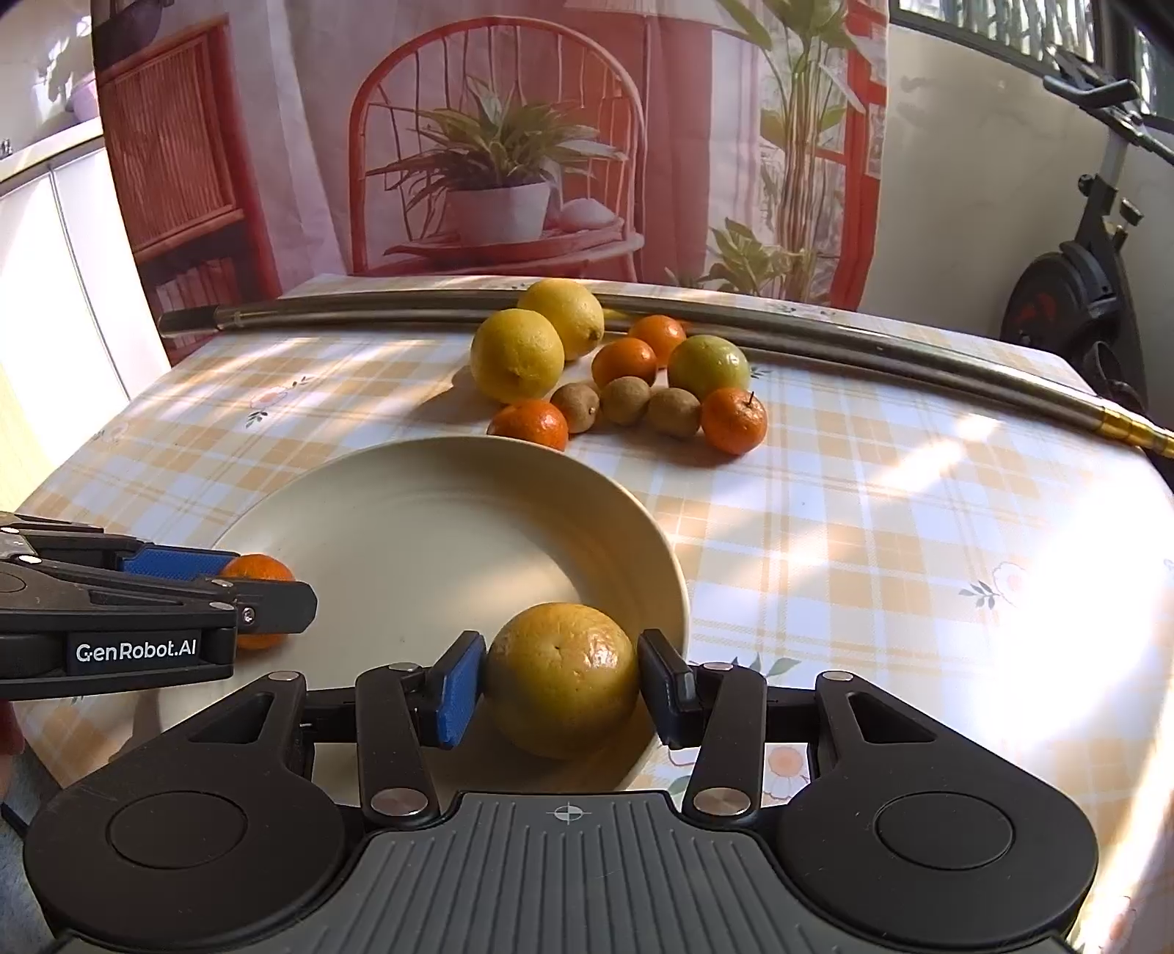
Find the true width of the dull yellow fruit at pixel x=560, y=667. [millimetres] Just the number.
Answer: 37
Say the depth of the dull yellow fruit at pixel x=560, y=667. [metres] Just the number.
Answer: 0.122
